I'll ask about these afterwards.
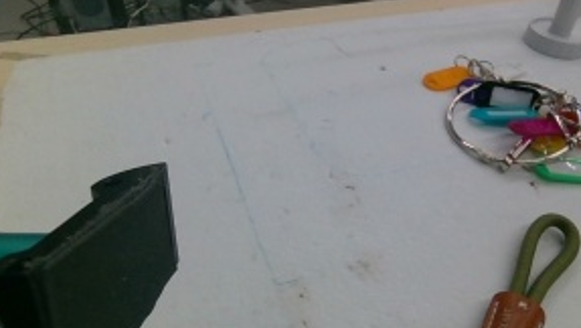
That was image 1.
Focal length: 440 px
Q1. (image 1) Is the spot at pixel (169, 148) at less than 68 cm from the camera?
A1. yes

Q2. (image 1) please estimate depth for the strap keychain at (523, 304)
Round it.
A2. 18 cm

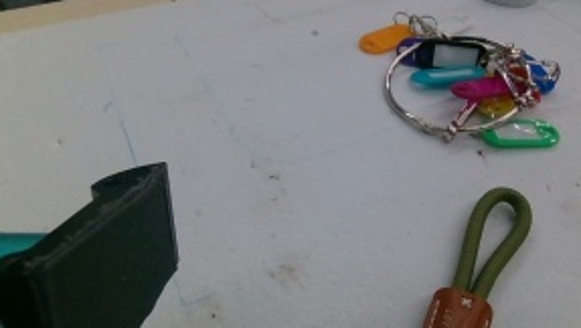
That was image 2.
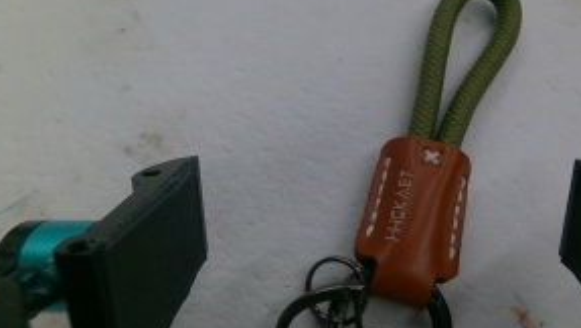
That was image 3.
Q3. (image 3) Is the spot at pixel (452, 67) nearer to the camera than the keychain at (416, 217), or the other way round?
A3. the keychain at (416, 217)

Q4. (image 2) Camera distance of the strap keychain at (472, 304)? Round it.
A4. 16 cm

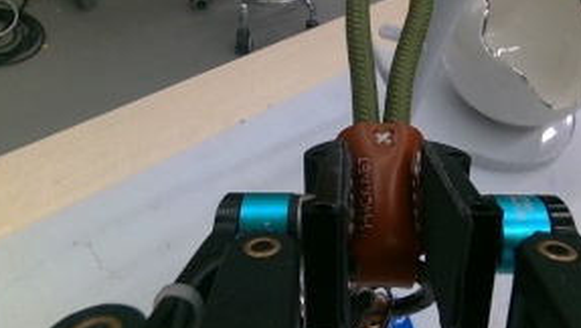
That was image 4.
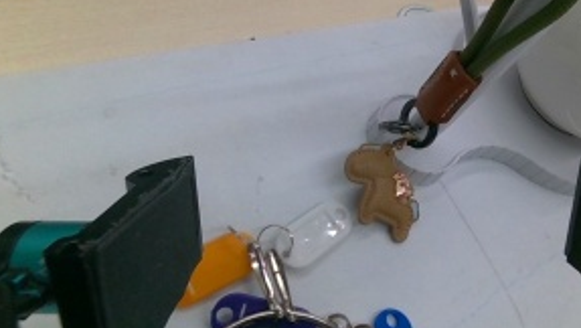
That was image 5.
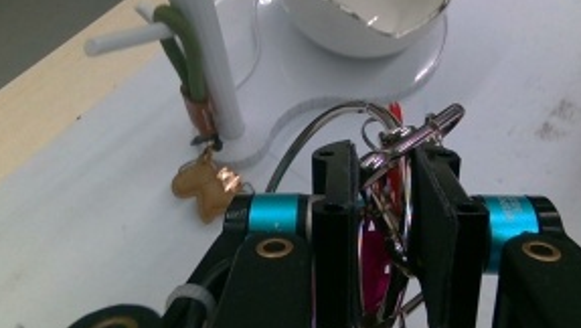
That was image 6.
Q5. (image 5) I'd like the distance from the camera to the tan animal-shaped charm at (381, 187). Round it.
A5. 24 cm

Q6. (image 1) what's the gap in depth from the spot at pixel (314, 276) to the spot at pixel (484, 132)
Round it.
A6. 8 cm

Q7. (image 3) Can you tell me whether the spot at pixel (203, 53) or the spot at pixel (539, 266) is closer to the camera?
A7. the spot at pixel (539, 266)

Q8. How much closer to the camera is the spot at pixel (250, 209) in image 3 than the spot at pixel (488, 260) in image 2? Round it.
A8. 7 cm

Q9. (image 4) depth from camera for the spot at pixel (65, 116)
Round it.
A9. 115 cm

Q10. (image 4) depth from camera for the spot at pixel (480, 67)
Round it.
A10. 32 cm

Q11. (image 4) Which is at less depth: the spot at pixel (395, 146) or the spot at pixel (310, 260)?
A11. the spot at pixel (310, 260)

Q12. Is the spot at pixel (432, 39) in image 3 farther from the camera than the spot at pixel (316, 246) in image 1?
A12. no

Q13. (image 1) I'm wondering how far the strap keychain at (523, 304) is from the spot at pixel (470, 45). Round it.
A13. 28 cm

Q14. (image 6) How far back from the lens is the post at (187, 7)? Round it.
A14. 20 cm

